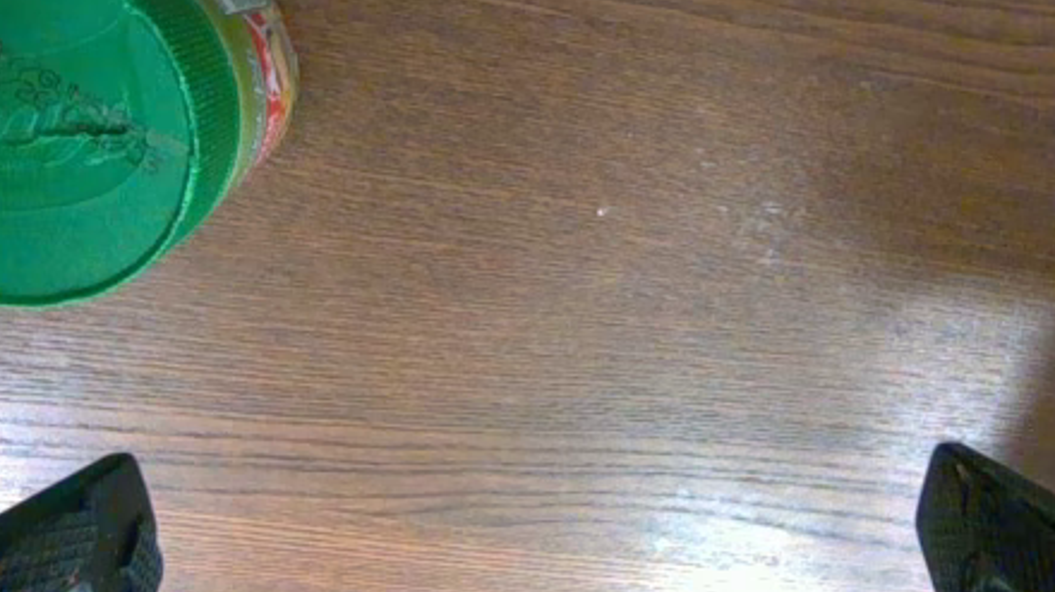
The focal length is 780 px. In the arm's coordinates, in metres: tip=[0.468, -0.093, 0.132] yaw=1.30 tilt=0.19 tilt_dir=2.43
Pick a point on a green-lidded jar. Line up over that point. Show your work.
Green-lidded jar: pixel (37, 87)
Spot straight below the gripper: (501, 199)
Error right in the image ≈ -0.079 m
Error up in the image ≈ 0.042 m
Image right, in the arm's axes = (cos(yaw), sin(yaw)) = (cos(1.30), sin(1.30)) = (0.267, 0.964)
Image up, in the arm's axes = (-sin(yaw), cos(yaw)) = (-0.964, 0.267)
Move = error right × image right + error up × image up = -0.079 × (0.267, 0.964) + 0.042 × (-0.964, 0.267) = (-0.062, -0.065) m
Goal = tip + move = (0.468, -0.093) + (-0.062, -0.065) = (0.406, -0.158) m
Distance to move = √((-0.062)² + (-0.065)²) = 0.090 m
Lined up before moving (within 0.02 m)? 0.090 ≥ 0.02, so no
